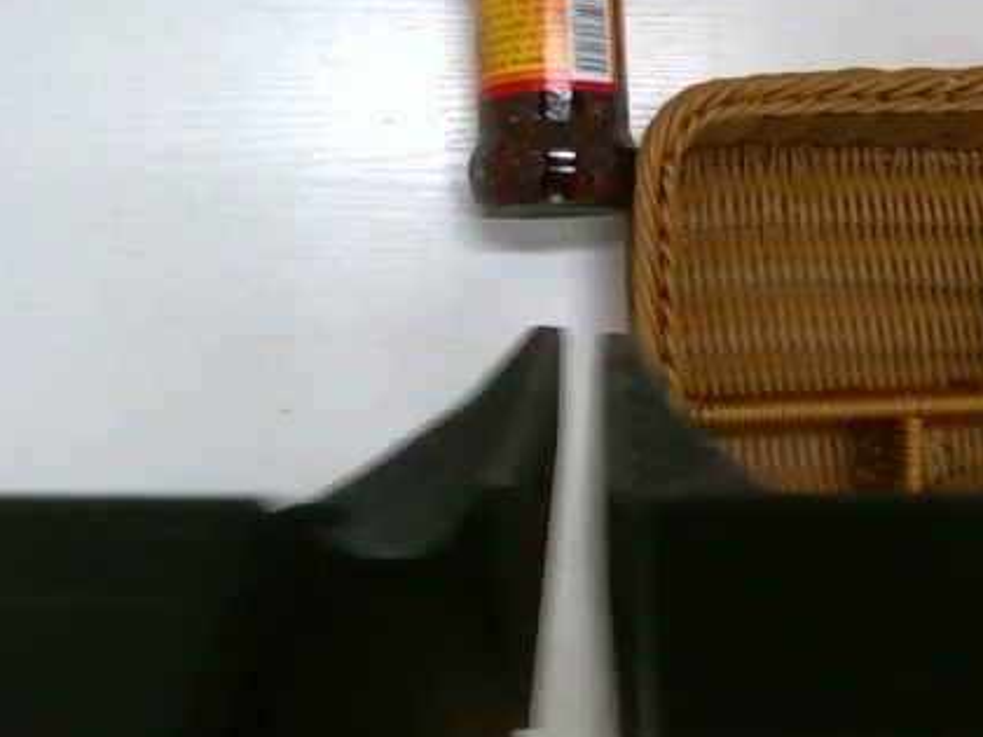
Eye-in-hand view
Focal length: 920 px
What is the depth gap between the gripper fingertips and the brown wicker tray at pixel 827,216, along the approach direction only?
The forward distance from the fingertips along the tool axis to the brown wicker tray at pixel 827,216 is 18.5 centimeters.
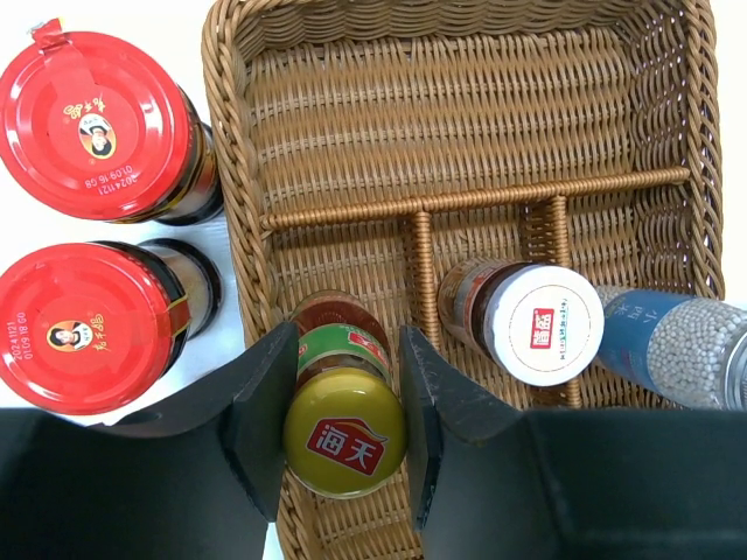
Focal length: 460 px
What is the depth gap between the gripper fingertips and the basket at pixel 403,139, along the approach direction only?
The forward distance from the fingertips along the tool axis to the basket at pixel 403,139 is 18.6 centimeters.
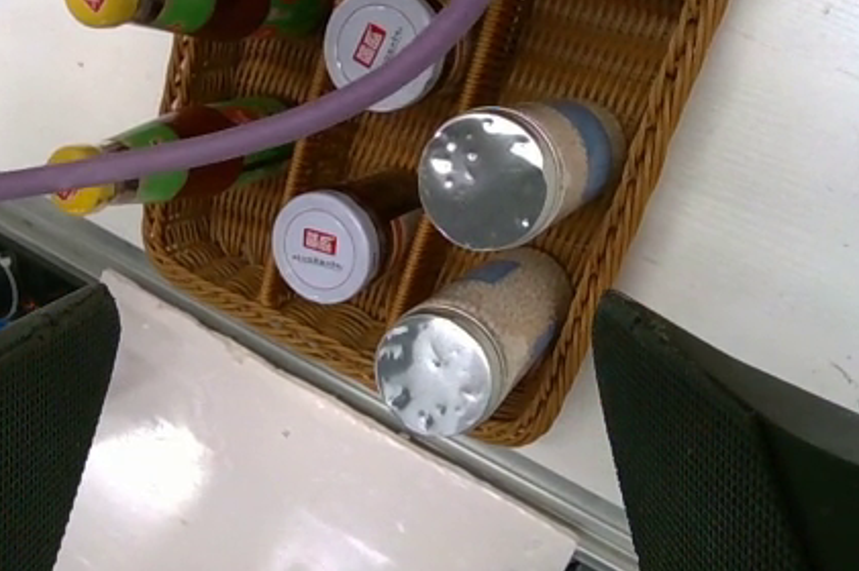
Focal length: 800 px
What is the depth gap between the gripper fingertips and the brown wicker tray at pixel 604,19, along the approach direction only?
The forward distance from the fingertips along the tool axis to the brown wicker tray at pixel 604,19 is 27.9 centimeters.
